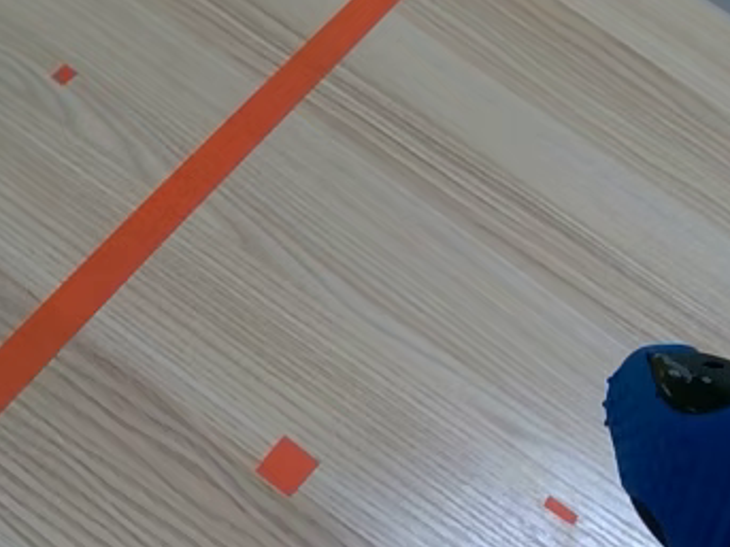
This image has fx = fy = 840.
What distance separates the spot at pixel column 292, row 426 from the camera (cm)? 35 cm
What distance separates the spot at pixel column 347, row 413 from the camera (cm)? 36 cm
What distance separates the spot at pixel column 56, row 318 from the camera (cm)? 35 cm
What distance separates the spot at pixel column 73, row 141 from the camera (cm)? 39 cm
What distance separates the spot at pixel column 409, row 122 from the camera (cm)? 44 cm
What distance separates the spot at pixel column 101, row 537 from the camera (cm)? 31 cm
